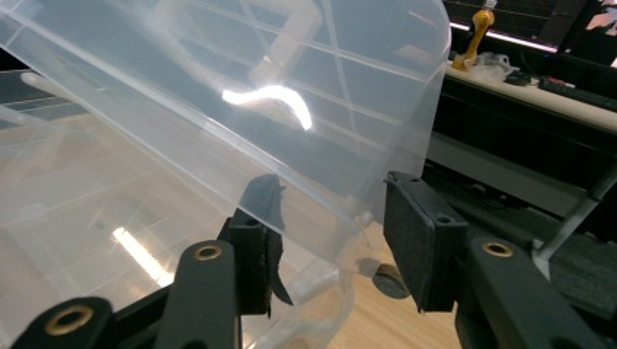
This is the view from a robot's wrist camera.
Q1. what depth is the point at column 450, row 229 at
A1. approx. 72 mm

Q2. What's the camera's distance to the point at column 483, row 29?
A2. approx. 1037 mm

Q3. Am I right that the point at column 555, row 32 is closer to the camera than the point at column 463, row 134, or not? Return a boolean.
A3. true

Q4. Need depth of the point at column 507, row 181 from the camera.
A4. approx. 1443 mm

